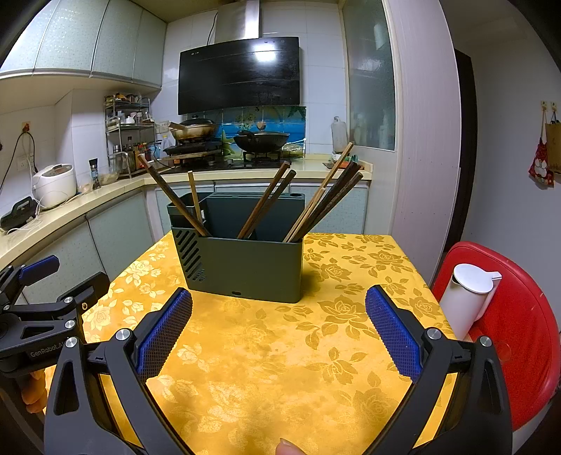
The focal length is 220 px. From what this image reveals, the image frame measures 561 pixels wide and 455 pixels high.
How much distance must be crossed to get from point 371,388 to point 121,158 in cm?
158.6

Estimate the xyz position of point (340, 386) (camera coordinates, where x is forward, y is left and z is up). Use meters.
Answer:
(0.197, -0.073, -0.185)

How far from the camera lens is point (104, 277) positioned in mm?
125

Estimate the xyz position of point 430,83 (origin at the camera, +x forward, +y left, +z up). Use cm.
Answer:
(51.1, -56.5, 54.5)

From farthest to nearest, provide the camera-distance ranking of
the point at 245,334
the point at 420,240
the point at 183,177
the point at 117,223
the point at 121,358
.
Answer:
the point at 183,177
the point at 117,223
the point at 420,240
the point at 245,334
the point at 121,358

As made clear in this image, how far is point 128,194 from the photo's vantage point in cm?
90.5

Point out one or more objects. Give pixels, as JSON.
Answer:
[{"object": "white jug", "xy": [466, 301]}, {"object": "red chair", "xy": [519, 332]}]

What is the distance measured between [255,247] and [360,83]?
121.0cm

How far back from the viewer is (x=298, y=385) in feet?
0.670

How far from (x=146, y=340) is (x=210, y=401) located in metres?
0.191

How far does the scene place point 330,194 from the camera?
0.833 ft

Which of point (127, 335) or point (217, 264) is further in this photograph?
point (217, 264)

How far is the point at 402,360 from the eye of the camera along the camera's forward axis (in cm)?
6.4

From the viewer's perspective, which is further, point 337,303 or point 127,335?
point 337,303

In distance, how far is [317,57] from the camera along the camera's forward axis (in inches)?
45.55

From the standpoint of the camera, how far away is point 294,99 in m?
1.198

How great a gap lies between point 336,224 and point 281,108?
0.906 meters

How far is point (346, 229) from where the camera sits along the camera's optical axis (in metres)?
1.067
